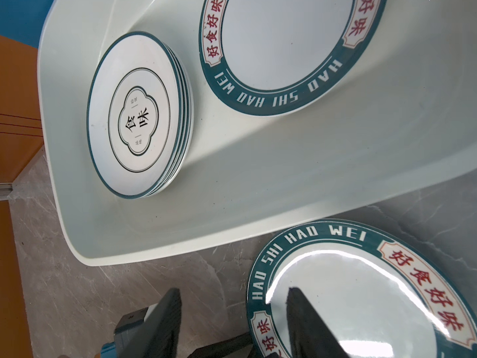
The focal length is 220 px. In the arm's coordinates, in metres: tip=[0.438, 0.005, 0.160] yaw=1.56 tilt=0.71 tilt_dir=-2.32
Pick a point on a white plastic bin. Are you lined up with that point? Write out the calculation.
White plastic bin: pixel (325, 168)
Going straight down, the gripper lands at: (306, 229)
Error right in the image ~ 0.014 m
Error up in the image ~ 0.052 m
Image right, in the arm's axes = (cos(yaw), sin(yaw)) = (cos(1.56), sin(1.56)) = (0.011, 1.000)
Image up, in the arm's axes = (-sin(yaw), cos(yaw)) = (-1.000, 0.011)
Move = error right * image right + error up * image up = 0.014 * (0.011, 1.000) + 0.052 * (-1.000, 0.011) = (-0.052, 0.015) m
Goal = tip + move = (0.438, 0.005) + (-0.052, 0.015) = (0.386, 0.020) m
Distance to move = sqrt((-0.052)**2 + 0.015**2) = 0.054 m
Lined up (within 0.02 m)? 0.054 >= 0.02, so no
